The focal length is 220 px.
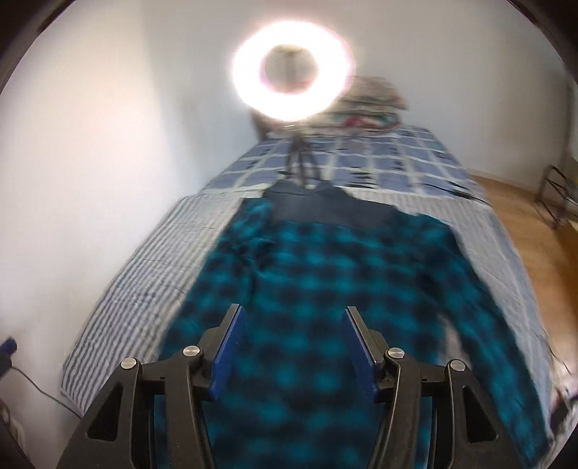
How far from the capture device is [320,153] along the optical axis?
2.835ft

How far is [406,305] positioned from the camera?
0.953 ft

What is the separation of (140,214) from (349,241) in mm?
574

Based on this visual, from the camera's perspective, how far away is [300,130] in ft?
1.87

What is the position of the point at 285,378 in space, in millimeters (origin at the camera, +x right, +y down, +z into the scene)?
(-5, 159, 247)

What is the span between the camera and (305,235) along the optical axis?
441 millimetres

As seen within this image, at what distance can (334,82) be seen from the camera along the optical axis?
44.6 cm

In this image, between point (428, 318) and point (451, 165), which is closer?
point (428, 318)

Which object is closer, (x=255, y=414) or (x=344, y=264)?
(x=255, y=414)

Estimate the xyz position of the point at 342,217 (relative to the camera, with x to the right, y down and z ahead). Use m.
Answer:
(0.112, -0.072, 0.466)

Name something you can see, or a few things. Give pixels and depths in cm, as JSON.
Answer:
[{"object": "bed", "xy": [152, 253], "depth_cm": 50.3}, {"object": "teal-and-black checked shirt", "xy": [325, 289], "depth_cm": 34.6}, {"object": "dark folded cloth", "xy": [325, 211], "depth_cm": 48.7}]

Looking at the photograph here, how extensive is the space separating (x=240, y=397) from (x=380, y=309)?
0.733 ft

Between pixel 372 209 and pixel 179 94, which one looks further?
pixel 179 94

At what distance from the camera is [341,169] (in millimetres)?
722

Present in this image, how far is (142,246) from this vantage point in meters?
0.54

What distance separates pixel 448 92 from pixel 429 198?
1.23 m

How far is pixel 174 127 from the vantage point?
1.959ft

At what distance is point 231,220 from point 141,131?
0.40 meters
